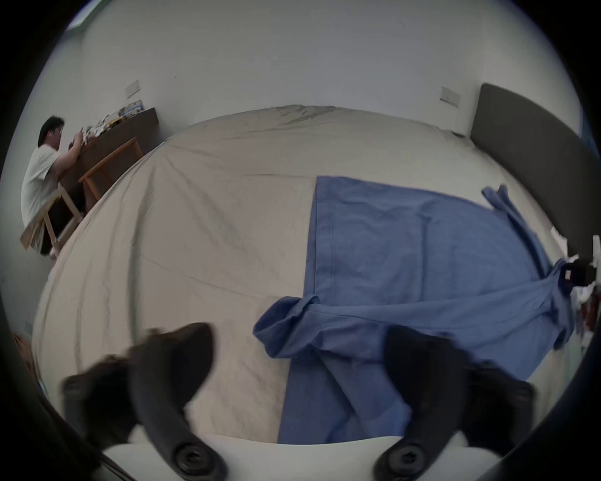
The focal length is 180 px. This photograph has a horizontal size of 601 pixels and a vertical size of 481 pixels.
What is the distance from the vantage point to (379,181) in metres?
0.290

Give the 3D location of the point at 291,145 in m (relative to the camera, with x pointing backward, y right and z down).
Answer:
(-0.405, -0.022, -0.239)

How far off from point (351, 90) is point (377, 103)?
170 mm

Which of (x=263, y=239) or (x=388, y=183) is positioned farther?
(x=388, y=183)

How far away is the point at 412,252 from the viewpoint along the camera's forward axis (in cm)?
18.9

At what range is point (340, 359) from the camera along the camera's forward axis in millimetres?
124

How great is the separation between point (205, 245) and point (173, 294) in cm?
7.4

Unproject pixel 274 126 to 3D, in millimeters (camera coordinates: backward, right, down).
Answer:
(-541, -91, -402)

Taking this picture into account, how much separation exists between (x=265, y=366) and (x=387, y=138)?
0.639 m

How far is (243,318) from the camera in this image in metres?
0.150

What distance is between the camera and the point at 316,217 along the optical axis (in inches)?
9.08

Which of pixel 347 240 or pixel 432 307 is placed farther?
pixel 347 240

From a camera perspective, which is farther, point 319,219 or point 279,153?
point 279,153

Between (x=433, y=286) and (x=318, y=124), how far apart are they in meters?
0.611

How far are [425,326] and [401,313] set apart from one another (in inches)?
1.24

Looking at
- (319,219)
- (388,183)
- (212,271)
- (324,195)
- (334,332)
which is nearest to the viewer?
(334,332)

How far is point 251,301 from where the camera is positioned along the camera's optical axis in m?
0.161

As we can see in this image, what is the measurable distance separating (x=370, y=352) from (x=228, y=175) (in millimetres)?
360

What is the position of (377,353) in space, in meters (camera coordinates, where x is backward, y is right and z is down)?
(-0.119, 0.063, 0.092)

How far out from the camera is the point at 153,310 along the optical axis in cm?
14.6

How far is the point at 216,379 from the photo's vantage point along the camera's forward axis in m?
0.111

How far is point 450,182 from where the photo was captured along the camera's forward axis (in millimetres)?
309

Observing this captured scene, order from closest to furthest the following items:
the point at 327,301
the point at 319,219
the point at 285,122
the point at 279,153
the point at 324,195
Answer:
the point at 327,301, the point at 319,219, the point at 324,195, the point at 279,153, the point at 285,122
